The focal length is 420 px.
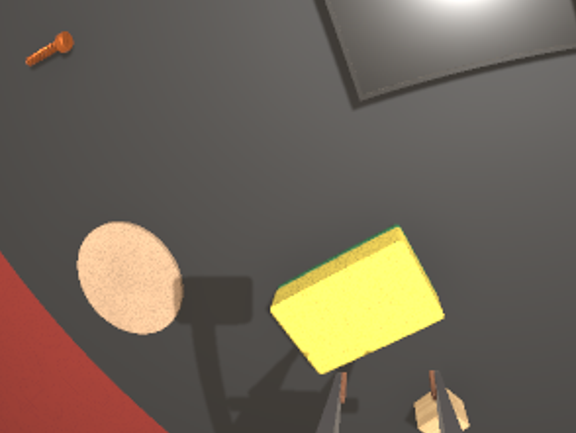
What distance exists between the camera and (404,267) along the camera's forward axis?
0.251 meters

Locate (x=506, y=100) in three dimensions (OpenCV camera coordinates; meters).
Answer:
(0.135, -0.079, 0.240)

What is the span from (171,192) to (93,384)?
156.0cm

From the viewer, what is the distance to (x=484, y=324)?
29.2cm

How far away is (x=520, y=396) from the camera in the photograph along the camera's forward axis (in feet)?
1.014

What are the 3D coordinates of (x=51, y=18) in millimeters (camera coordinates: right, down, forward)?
(-185, -153, 268)

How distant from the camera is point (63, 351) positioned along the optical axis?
4.835ft

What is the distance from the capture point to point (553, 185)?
0.250 meters

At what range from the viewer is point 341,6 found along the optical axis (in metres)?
0.238

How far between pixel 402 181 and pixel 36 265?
318 millimetres

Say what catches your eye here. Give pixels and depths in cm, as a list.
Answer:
- bolt (59, 44): 25.9 cm
- coaster (130, 277): 32.1 cm
- sponge (357, 300): 26.4 cm
- cube (430, 418): 29.5 cm

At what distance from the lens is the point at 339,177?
0.275 m

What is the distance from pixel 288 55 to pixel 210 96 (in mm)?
57

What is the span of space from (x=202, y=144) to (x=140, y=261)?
0.341 feet

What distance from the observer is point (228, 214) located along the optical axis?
0.296 m
